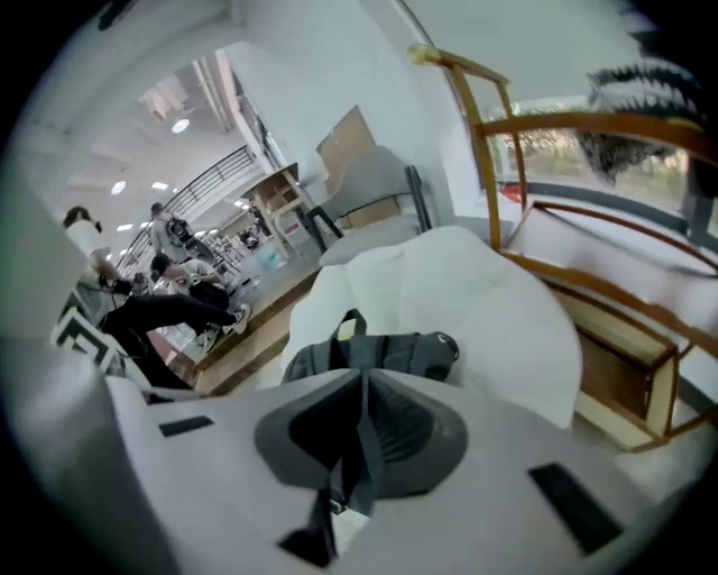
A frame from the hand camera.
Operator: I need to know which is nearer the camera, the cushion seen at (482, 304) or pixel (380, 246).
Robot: cushion seen at (482, 304)
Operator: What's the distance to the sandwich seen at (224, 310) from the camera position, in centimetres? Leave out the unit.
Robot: no sandwich in view
